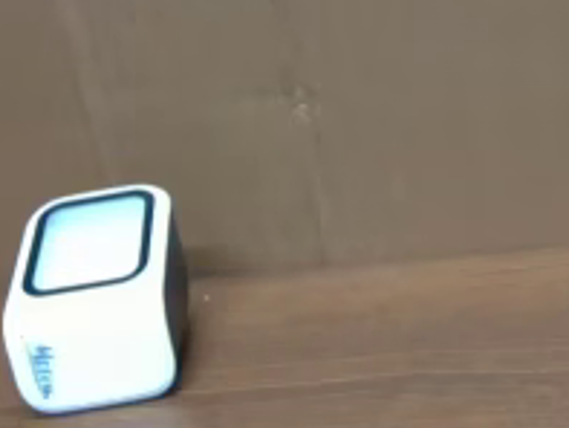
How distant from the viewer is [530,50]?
56.8 cm

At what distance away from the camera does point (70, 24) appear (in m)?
0.646

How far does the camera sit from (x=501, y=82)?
1.902ft

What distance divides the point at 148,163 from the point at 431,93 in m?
0.204

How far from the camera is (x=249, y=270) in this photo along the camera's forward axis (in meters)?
0.676

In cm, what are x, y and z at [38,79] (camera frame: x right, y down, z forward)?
(-16.2, -8.9, 66.8)

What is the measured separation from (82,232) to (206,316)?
0.100 metres

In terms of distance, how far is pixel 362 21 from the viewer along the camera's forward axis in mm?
591

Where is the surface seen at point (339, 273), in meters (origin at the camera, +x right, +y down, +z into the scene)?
(0.040, 0.041, 0.643)

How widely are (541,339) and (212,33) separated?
0.287m

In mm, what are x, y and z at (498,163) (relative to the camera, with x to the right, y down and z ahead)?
(139, -32, 598)

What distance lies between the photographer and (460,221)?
0.619 m

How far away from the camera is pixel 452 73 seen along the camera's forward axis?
0.586m

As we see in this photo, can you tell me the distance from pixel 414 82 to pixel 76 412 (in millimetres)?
284

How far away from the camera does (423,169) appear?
61.4 centimetres

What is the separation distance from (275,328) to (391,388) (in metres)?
0.116

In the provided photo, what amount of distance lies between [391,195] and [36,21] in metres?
0.259

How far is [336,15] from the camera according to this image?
0.595 meters
